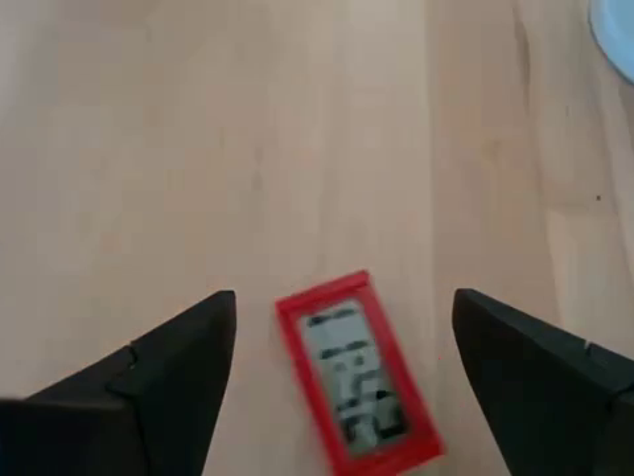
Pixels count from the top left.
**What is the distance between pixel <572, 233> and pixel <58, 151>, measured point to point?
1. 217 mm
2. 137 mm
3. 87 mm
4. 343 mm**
1

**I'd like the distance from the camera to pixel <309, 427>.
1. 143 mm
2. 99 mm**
1

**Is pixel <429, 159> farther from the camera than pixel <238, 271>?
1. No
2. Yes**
2

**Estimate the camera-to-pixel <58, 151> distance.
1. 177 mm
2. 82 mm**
1

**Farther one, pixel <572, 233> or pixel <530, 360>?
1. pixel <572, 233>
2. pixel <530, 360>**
1

